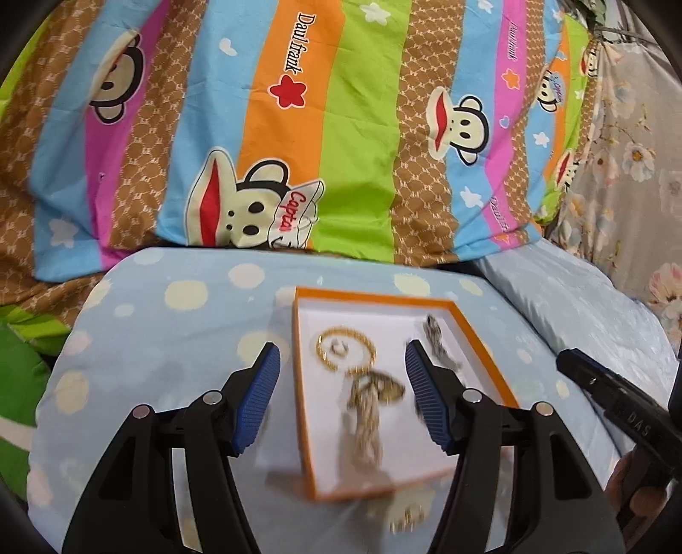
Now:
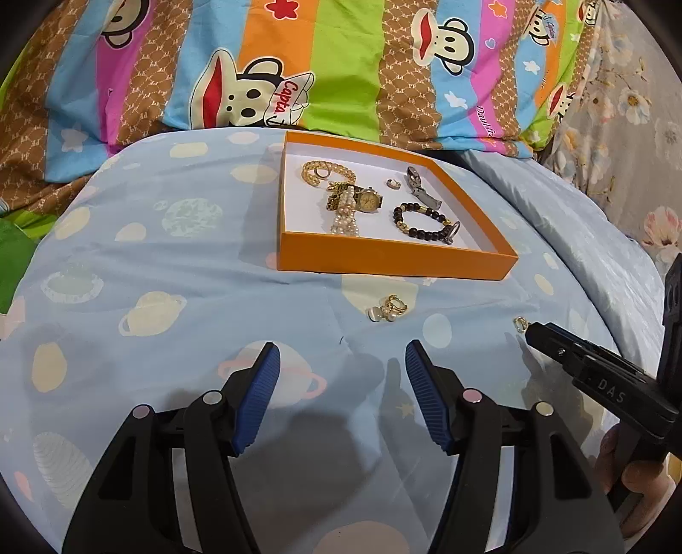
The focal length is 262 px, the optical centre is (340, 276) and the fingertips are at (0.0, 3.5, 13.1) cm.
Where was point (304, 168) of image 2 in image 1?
[319, 342]
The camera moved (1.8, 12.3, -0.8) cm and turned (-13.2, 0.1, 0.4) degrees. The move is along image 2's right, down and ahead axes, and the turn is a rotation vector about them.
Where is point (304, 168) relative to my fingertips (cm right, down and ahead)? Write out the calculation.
Same point in image 1: (319, 342)
Lens distortion: too large to triangulate
Depth by eye ≈ 26.0 cm
Right of the camera ≈ -3.9 cm
Down from the camera ≈ -11.5 cm
Offset = (right, down, depth) - fingertips = (-3.9, -11.5, 26.0) - (0.0, 3.5, 13.1) = (-3.9, -15.0, 12.9) cm
If I closed now, would that point be between the fingertips? no
